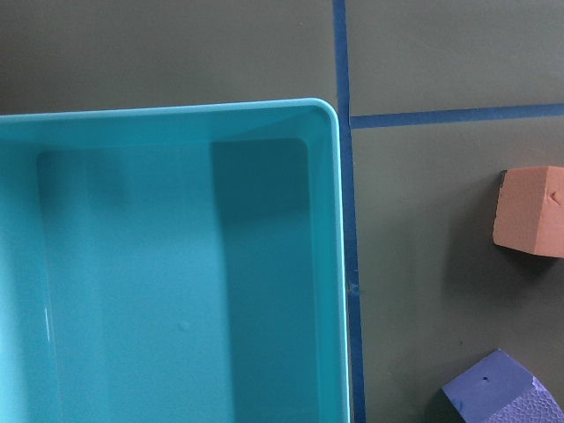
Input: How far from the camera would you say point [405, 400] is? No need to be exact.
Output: That's 35cm.
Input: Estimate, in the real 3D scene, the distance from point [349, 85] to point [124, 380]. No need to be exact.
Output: About 31cm, straight-line.
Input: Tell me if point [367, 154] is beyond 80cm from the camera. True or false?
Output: False.
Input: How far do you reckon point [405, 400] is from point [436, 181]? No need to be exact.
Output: Around 19cm, point to point.
